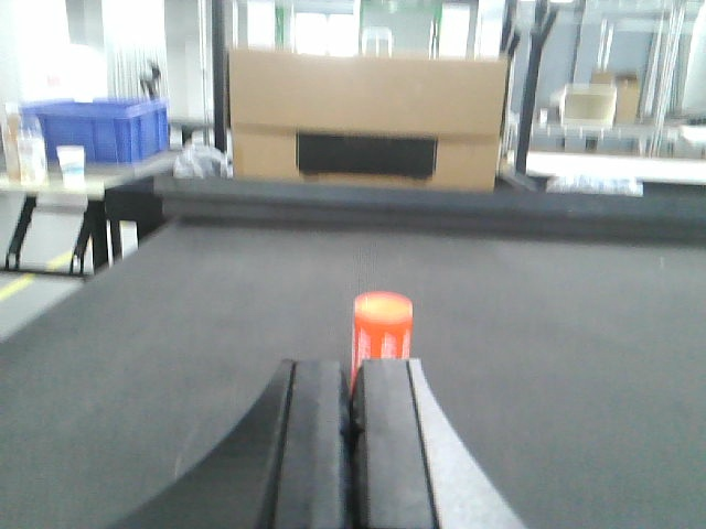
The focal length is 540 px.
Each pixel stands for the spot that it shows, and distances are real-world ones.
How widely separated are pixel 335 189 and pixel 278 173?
0.105 m

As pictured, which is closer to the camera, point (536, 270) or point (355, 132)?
point (536, 270)

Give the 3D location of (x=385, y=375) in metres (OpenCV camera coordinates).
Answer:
(0.008, 0.025, 0.102)

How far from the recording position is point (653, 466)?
376 mm

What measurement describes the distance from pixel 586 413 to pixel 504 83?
67.8 centimetres

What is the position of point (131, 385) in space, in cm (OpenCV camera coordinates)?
(-17.1, 11.8, 45.1)

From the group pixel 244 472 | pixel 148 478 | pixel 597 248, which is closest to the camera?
pixel 244 472

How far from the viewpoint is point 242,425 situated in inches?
3.55

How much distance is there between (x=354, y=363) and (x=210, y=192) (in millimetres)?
571

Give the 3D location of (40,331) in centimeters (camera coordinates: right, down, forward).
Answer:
(-29.7, 8.8, 54.5)

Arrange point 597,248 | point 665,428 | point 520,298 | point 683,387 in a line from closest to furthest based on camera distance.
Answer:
point 665,428 < point 683,387 < point 520,298 < point 597,248

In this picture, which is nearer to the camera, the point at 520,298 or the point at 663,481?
the point at 663,481

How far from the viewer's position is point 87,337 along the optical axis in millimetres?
533

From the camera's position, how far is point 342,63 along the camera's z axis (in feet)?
2.931

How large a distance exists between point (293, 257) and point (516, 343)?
34.8 centimetres

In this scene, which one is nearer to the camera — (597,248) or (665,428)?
(665,428)

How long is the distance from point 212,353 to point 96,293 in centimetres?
22.1

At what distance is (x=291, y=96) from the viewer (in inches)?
35.66

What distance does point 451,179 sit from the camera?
3.150ft

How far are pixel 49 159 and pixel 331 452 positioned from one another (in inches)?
65.42

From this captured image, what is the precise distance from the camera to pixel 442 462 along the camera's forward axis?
80mm

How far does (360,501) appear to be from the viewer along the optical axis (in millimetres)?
74

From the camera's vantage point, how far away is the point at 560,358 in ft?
1.714
